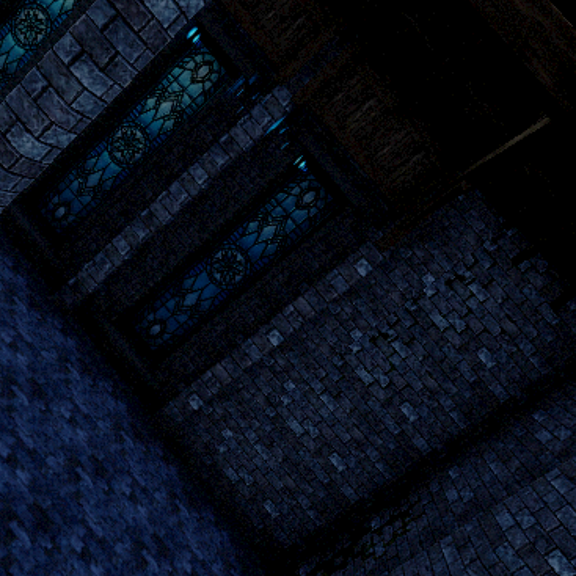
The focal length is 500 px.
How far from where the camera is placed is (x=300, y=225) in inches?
364

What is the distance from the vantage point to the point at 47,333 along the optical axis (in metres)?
8.44

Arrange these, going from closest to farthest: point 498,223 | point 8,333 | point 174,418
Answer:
point 8,333 → point 498,223 → point 174,418

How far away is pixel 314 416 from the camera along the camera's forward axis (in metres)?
9.01

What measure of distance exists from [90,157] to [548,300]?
335 inches

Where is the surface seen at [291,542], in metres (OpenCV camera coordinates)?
(0.03, 4.74, 9.21)

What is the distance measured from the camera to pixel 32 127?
13.7ft

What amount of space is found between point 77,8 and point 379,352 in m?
8.22

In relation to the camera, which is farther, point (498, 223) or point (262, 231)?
point (262, 231)

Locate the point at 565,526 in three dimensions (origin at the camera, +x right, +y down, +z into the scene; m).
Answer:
(2.88, 2.51, 5.50)

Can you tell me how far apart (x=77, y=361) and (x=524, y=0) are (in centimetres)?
798

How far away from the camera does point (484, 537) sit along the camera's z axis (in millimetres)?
5943

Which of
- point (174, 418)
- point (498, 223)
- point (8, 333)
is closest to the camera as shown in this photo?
point (8, 333)

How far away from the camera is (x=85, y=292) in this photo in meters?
9.19

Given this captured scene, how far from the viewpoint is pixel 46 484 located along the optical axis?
6139 millimetres

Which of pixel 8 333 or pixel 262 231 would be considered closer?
pixel 8 333

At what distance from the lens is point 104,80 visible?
4.22 m

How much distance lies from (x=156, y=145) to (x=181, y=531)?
6859mm

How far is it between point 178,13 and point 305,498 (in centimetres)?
796

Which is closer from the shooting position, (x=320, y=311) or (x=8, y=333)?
(x=8, y=333)

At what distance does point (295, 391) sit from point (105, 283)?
164 inches

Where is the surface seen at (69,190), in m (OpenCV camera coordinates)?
(-4.33, -1.91, 9.61)

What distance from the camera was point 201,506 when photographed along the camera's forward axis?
8.85 m
